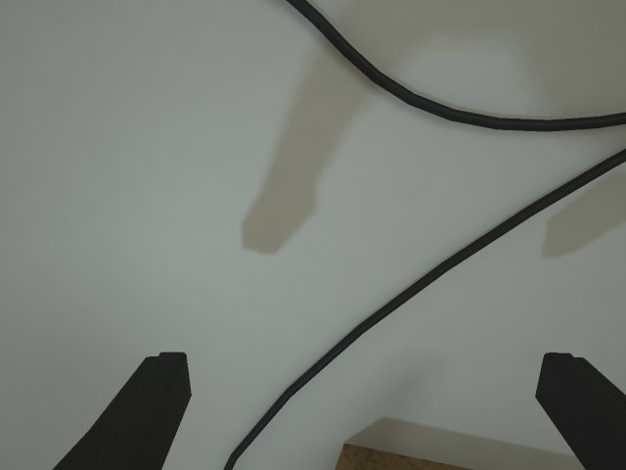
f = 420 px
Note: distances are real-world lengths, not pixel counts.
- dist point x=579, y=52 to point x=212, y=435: 16.9 centimetres
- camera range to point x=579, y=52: 10.7 centimetres
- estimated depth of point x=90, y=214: 12.7 centimetres
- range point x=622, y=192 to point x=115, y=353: 16.8 centimetres
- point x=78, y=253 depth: 13.2 centimetres
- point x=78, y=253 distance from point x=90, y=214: 1.4 centimetres
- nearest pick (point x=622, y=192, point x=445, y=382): Point x=622, y=192
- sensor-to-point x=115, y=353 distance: 14.6 centimetres
